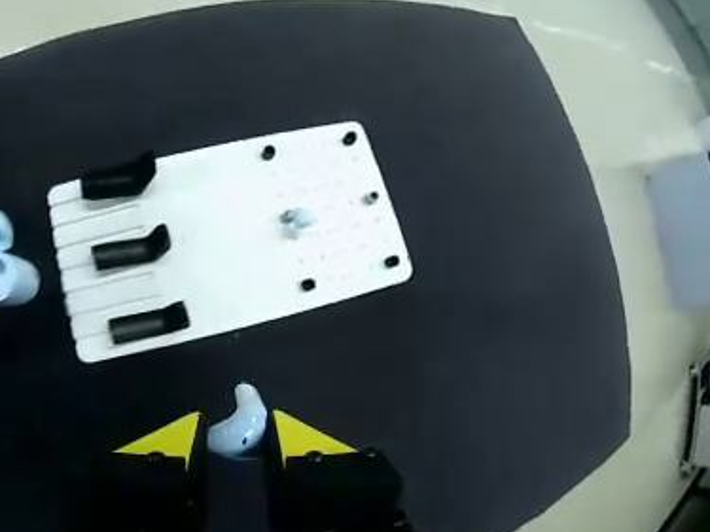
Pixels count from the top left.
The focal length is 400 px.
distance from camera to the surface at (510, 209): 17.2 inches
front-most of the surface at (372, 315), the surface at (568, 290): the surface at (372, 315)
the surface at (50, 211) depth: 10.5 inches
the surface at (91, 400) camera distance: 10.2 inches
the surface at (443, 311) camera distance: 15.1 inches
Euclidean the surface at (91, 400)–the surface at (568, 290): 20.8 inches
